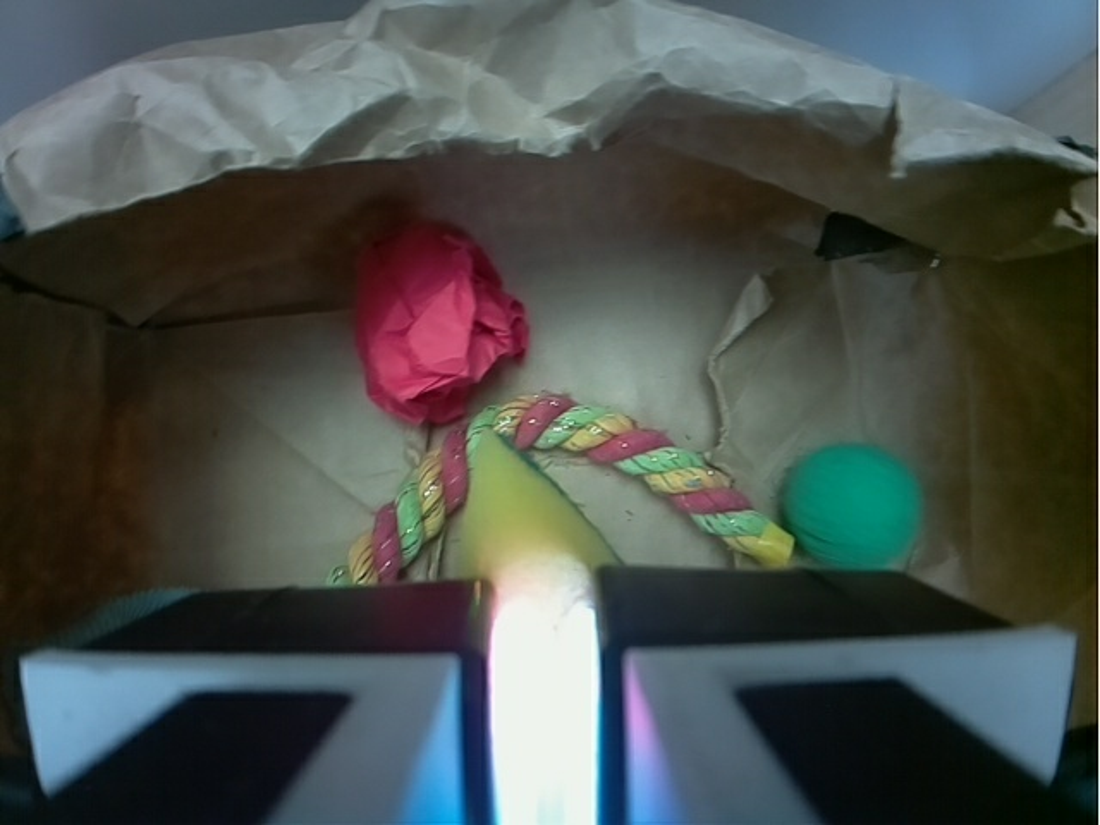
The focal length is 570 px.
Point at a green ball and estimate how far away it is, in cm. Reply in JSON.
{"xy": [851, 502], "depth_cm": 16.8}
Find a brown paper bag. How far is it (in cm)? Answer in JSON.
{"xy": [514, 85], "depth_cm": 10.3}
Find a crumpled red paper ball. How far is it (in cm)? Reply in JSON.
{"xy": [433, 320], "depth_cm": 14.7}
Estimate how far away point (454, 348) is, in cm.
14.7
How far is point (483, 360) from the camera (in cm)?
14.9
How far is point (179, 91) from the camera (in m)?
0.08
